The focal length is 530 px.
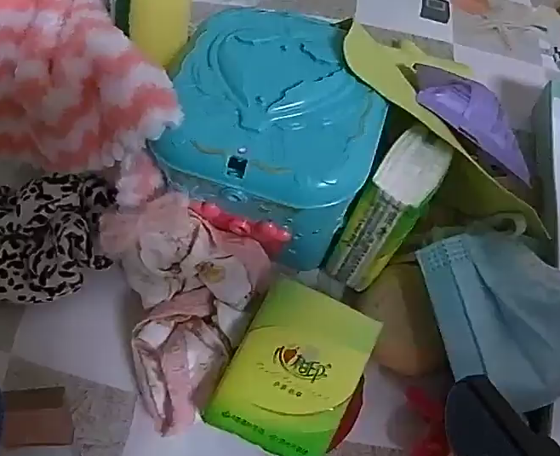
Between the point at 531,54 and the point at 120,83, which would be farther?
the point at 531,54

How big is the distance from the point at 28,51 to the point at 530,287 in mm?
215

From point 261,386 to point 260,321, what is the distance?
0.99 inches

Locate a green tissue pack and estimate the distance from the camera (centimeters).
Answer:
(293, 378), 18.4 centimeters

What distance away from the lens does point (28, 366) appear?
0.217m

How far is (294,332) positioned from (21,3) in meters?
0.168

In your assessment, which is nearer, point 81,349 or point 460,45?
point 81,349

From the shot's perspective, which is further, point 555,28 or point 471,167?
point 555,28

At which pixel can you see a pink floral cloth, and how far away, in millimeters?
(186, 301), 212 millimeters

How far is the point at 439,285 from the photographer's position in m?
0.205

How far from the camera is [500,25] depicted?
1.062 ft

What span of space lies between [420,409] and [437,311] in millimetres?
48

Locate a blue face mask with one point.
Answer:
(514, 318)

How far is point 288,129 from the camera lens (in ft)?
0.574

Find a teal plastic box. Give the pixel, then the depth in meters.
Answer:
[267,122], 0.175 meters

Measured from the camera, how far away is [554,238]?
0.727 ft

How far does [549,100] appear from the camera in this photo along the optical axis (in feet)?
0.840

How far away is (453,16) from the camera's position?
324 millimetres

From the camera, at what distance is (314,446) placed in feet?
0.576

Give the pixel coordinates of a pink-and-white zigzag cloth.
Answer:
(29, 54)

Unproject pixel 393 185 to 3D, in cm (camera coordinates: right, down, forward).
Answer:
(4.2, -1.5, 18.7)

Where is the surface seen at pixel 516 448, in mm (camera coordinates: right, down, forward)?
(42, 38, 79)

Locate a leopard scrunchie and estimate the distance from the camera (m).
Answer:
[33,245], 0.215 m
